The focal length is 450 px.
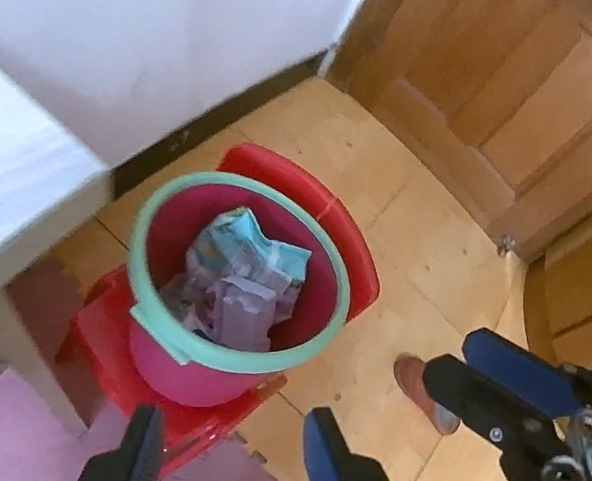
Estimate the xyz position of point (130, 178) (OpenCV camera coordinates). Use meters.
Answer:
(-0.388, -0.154, 1.003)

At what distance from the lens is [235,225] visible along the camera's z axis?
54.8 centimetres

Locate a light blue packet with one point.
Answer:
(248, 247)

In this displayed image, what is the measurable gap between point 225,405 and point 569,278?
1.146 meters

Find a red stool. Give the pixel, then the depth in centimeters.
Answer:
(350,242), 58.3 centimeters

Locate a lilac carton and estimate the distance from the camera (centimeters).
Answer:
(244, 311), 55.3 centimeters

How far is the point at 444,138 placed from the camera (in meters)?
1.412

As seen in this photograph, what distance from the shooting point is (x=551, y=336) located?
1.217 m

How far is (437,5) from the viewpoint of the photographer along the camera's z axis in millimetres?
1180

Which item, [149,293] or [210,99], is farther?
[210,99]

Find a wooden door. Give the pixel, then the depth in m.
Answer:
(574, 48), 0.967 m

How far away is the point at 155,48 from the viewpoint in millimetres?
750

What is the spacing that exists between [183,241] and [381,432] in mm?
692

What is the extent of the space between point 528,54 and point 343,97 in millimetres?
686

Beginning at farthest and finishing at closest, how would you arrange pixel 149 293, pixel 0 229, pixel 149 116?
pixel 149 116, pixel 149 293, pixel 0 229

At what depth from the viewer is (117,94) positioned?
29.60 inches

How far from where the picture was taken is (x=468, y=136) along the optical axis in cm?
135.1

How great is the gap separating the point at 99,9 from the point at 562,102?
1.171m

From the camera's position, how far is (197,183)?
20.29 inches

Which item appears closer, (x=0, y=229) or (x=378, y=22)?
(x=0, y=229)

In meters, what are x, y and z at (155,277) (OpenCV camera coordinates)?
(-0.199, 0.051, 0.611)
